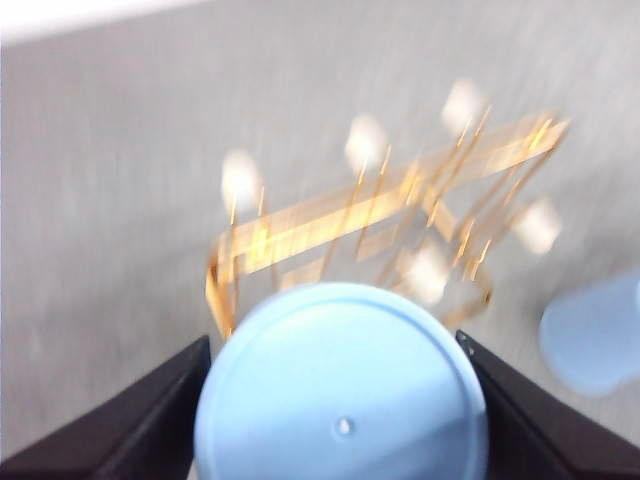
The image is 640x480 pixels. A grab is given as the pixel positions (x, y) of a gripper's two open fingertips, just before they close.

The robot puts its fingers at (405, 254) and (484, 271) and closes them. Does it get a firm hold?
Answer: No

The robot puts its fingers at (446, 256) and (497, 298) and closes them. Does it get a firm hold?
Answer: No

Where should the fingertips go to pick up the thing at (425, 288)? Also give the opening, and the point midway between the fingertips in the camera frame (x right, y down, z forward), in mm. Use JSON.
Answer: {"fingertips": [[385, 272], [438, 313]], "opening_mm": 47, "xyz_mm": [56, 38, 326]}

